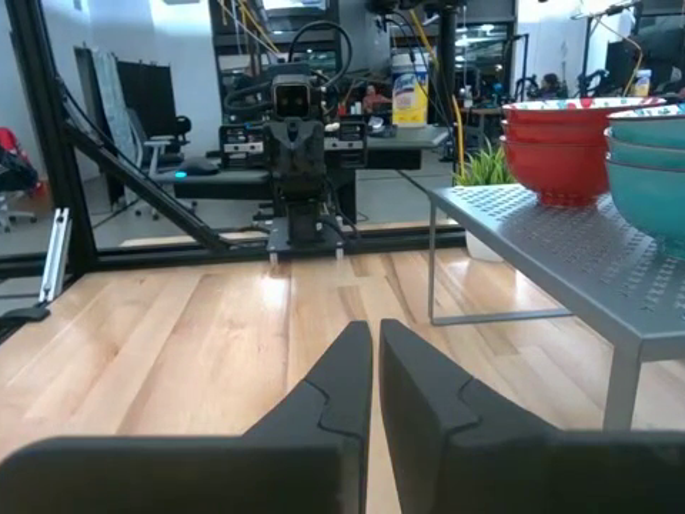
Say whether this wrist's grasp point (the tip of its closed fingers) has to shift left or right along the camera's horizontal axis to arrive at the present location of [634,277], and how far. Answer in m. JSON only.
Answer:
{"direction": "right", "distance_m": 0.146}

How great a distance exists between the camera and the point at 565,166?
357 mm

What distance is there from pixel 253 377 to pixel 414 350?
14.93 inches

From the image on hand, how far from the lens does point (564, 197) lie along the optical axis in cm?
37.9

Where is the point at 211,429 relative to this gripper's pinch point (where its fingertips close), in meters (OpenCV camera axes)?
(-0.114, 0.121, 0.263)

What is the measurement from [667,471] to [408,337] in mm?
58

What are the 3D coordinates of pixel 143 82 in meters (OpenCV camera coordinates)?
(-2.127, -1.867, 4.884)

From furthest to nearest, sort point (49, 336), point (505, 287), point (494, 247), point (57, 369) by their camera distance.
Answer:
point (505, 287) > point (49, 336) > point (57, 369) > point (494, 247)

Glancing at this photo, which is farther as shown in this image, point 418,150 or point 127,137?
point 127,137

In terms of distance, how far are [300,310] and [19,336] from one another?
0.337 metres

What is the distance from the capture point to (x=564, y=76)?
15.740ft

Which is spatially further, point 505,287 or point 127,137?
point 127,137

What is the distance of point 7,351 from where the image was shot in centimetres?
50.2

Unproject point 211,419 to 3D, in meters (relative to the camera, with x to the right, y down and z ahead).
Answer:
(-0.110, 0.136, 0.384)

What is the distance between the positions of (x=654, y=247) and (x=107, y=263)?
0.735 metres

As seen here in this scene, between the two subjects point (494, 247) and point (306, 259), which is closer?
point (494, 247)

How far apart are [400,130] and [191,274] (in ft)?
2.655

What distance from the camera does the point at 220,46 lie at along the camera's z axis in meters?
4.811

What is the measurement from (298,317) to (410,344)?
18.82 inches

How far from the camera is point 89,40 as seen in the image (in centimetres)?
469.3

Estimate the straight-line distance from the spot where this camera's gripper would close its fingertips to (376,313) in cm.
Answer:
45.4

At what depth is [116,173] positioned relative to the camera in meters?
0.698

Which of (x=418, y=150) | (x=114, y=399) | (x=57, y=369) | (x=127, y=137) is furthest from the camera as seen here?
(x=127, y=137)

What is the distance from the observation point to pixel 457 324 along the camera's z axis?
52.5 cm

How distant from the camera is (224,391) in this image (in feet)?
1.373

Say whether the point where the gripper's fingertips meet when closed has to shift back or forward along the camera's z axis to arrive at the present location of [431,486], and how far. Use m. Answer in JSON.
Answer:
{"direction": "back", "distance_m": 0.041}

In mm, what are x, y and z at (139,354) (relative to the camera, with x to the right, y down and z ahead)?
(-217, 104, 487)
